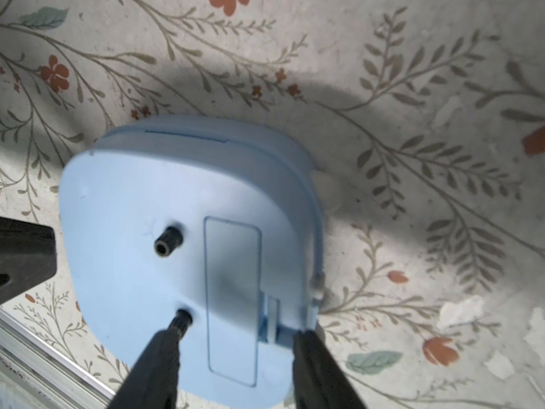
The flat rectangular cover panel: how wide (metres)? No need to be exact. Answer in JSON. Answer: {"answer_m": 0.02}
